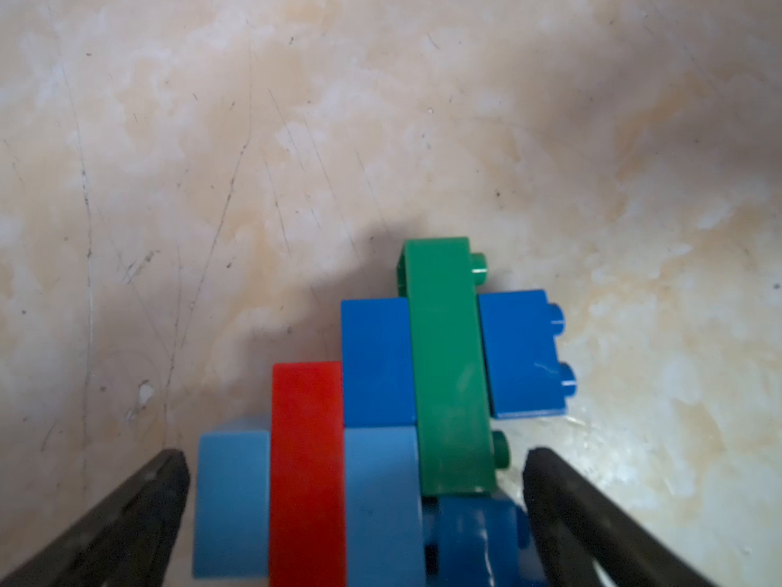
<question>How far must the end effector move forward until its tips are level with the green brick, in centimeters? Digits only.</question>
<answer>2.9</answer>
<question>where's the red strip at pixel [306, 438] from the tool tip, lateral vertical and depth
Answer in centimeters. Digits only. Use signs: + is right and down and forward.</question>
<answer>-1.2, -0.9, 0.2</answer>
<question>up or down, gripper frame, gripper line to the green brick, how far
Answer in centimeters. Digits only. Positive means down.</question>
<answer>-4.0</answer>
<question>How much lateral travel brings the tool tip in line with the green brick, in centimeters? Digits only. Use signs: + is right.</question>
<answer>2.6</answer>
